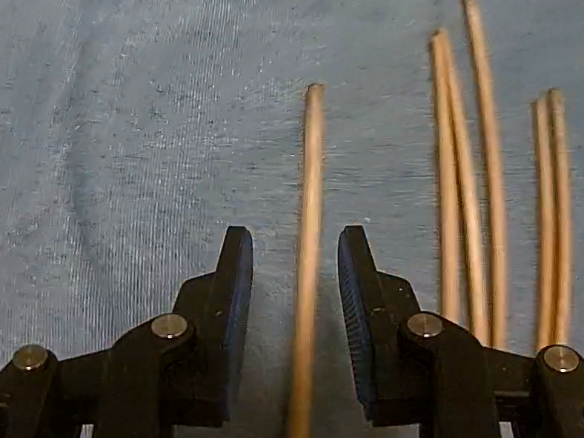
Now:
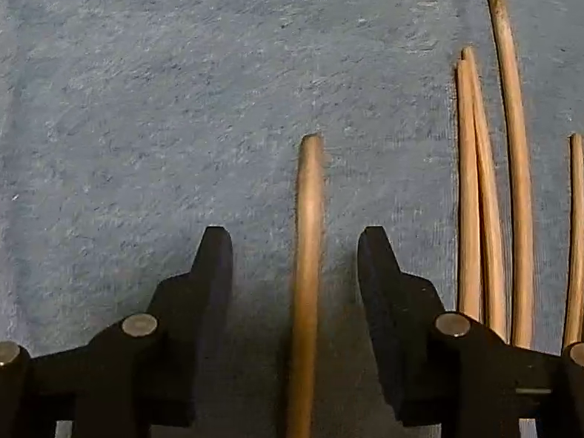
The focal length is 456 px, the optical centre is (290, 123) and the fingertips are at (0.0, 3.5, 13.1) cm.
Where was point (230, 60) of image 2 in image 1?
[252, 31]
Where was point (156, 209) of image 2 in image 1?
[193, 135]
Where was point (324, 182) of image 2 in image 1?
[325, 120]
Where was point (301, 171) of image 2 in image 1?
[307, 109]
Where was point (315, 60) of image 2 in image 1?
[317, 33]
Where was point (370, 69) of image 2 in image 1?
[361, 41]
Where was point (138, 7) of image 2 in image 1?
out of view
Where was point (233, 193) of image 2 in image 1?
[254, 126]
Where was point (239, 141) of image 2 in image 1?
[258, 89]
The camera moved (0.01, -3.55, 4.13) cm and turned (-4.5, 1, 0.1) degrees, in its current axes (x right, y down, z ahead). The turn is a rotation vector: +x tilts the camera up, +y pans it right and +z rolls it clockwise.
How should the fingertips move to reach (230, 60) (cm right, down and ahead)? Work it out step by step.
Same point in image 1: (252, 31)
Lens distortion: small
Corrected for the turn = (252, 31) rotated by (4.5, -1, -0.1) degrees = (243, -7)
Disparity in y = -7 - 60 = -67 px
Pixels from centre = -7 - 123 = -130 px
Depth = (focal length · move down - pixels from centre · move ahead) / disparity = (456 · (-3.55) - (-130) · 4.13) / (-67) = (-1618.8 - (-536.9)) / (-67) = -1081.9 / (-67) = 16.1 cm
Right of the camera = (x - centre x) · depth / focal length = (230 - 290) · 16.1 / 456 = -2.1 cm
Down from the camera = (y - centre y) · depth / focal length = (60 - 123) · 16.1 / 456 = -2.2 cm
From the fingertips = (right, down, depth) - fingertips = (-2.1, -2.2, 16.1) - (0.0, 3.5, 13.1) = (-2.1, -5.7, 3.0) cm
Is that point where the fingertips would close? no
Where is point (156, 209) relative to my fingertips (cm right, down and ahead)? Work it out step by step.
Same point in image 1: (193, 135)
Lens distortion: small
Corrected for the turn = (193, 135) rotated by (4.5, -1, -0.1) degrees = (185, 99)
Disparity in y = 99 - 209 = -110 px
Pixels from centre = 99 - 123 = -24 px
Depth = (focal length · move down - pixels from centre · move ahead) / disparity = (456 · (-3.55) - (-24) · 4.13) / (-110) = (-1618.8 - (-99.12)) / (-110) = -1519.68 / (-110) = 13.8 cm
Right of the camera ≈ -4.3 cm
Down from the camera ≈ 2.7 cm
From the fingertips = (right, down, depth) - fingertips = (-4.3, 2.7, 13.8) - (0.0, 3.5, 13.1) = (-4.3, -0.8, 0.7) cm
Is that point where the fingertips would close? maybe
